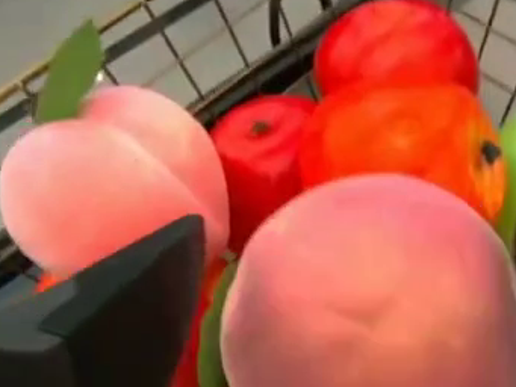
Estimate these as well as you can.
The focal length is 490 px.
the peach at column 379, row 327 from gripper fingertips: 2 centimeters.
